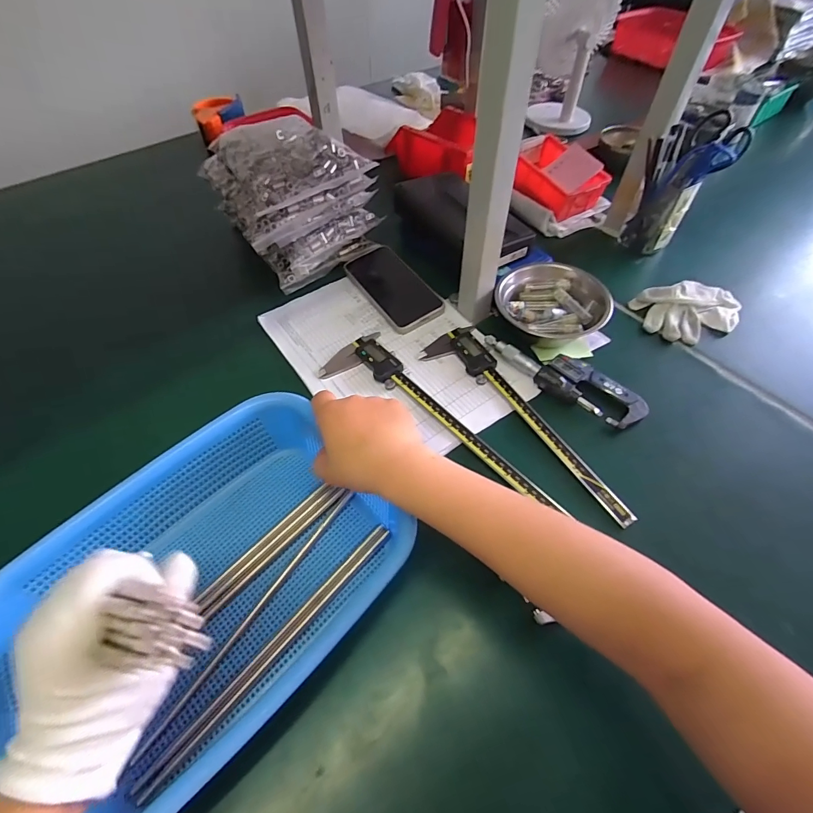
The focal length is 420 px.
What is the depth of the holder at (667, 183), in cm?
56.7
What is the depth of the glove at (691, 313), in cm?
52.9
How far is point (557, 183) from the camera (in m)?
0.64
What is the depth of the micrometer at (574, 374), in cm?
47.5
